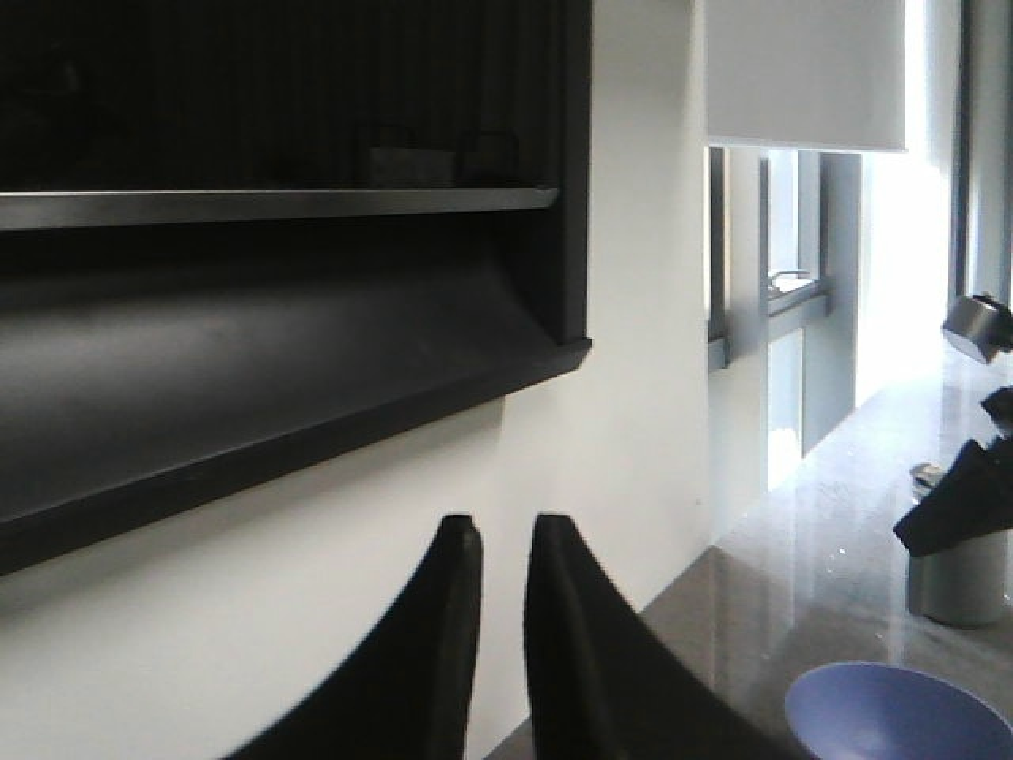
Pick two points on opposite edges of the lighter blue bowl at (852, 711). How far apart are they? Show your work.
Actual size ≈ 13.8 cm
Edges: (785, 710), (993, 710)
Apparent size = 993 − 785 = 208 px
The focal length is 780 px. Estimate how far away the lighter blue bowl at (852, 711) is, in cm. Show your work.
Distance = focal length × actual size ÷ apparent size = 780 × 13.8 ÷ 208 = 51.8 cm
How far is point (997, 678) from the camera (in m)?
0.673
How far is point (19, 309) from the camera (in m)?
0.300
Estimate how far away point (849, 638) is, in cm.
74.3
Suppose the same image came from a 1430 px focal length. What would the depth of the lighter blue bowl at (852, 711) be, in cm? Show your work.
Distance = focal length × actual size ÷ apparent size = 1430 × 13.8 ÷ 208 = 94.9 cm
